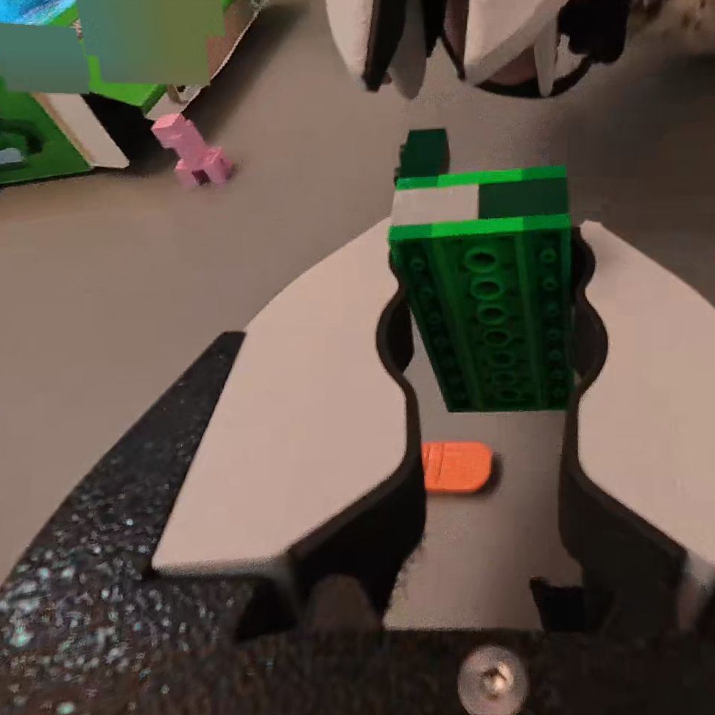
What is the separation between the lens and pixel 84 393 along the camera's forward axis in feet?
0.925

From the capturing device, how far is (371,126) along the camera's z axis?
1.097 ft

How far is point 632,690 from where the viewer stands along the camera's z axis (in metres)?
0.050

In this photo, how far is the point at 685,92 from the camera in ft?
0.824

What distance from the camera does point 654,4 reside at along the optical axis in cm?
22.0

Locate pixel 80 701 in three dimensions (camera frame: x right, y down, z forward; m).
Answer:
(-0.022, 0.028, 0.063)

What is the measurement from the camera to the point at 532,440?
0.607 feet

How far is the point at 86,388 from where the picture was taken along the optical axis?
0.283 meters

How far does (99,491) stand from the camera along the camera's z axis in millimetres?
81

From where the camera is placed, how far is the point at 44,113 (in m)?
0.377

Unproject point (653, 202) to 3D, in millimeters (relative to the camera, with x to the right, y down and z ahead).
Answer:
(123, -65, 219)
